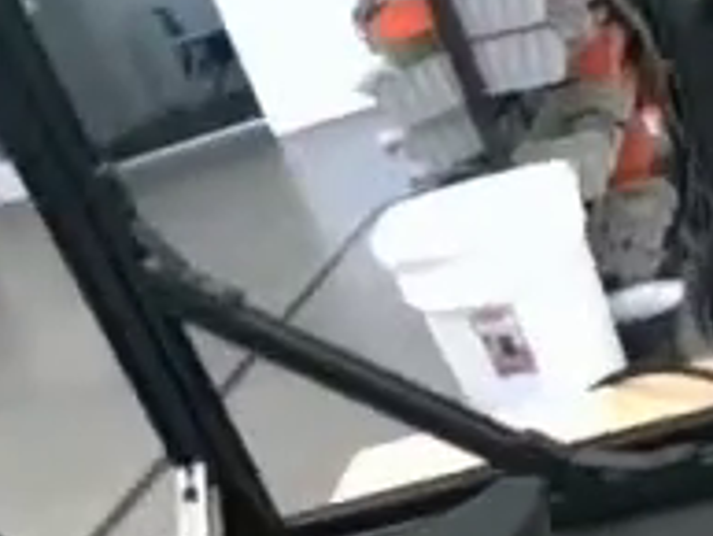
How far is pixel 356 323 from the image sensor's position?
3887mm

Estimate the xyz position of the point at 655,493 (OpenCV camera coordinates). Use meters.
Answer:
(0.180, 0.137, 0.705)

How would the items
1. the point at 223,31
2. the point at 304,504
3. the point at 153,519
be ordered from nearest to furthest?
the point at 304,504 < the point at 153,519 < the point at 223,31

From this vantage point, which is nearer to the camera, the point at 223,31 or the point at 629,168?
the point at 629,168

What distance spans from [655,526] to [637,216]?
2.516m

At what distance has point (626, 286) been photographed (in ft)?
9.385

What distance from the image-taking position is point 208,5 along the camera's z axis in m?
5.801

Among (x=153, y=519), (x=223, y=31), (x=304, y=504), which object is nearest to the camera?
(x=304, y=504)

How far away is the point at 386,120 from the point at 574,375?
77.1cm

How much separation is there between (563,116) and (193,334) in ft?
7.863

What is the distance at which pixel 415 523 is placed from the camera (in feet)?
2.615

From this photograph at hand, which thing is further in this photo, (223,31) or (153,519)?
(223,31)

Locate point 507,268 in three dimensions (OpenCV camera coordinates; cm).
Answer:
(32.2, 0.0, 253.7)

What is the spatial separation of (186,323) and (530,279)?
1830 mm

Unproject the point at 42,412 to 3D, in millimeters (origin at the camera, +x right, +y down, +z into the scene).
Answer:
(-957, 465, 4158)

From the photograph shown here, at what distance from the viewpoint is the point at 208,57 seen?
19.213 feet

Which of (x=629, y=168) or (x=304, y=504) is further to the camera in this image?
(x=629, y=168)

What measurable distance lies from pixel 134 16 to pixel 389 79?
127.87 inches

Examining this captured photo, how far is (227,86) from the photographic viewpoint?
5.876 m

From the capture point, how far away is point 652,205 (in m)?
3.208

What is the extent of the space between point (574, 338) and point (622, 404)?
1.763 meters

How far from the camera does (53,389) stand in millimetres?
4312

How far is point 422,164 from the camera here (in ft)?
9.522
